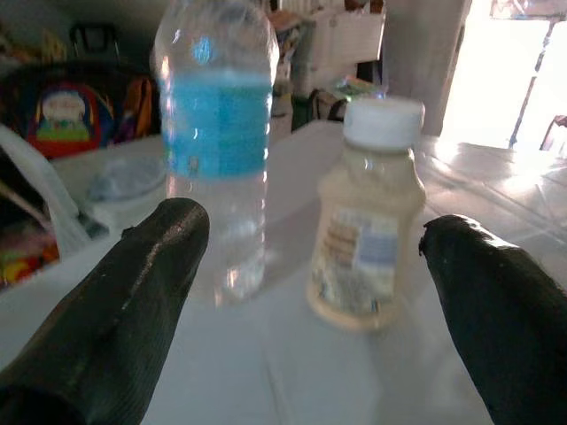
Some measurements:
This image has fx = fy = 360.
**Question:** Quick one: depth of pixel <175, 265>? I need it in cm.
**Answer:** Maybe 7.8 cm.

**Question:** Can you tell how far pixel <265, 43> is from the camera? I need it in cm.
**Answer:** Maybe 18.2 cm.

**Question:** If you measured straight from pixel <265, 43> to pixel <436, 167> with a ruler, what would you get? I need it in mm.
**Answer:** 389 mm

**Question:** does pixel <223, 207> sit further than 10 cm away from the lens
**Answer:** Yes

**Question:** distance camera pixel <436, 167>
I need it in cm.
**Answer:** Looks like 50.0 cm.

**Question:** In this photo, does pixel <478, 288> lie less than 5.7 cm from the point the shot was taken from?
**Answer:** No

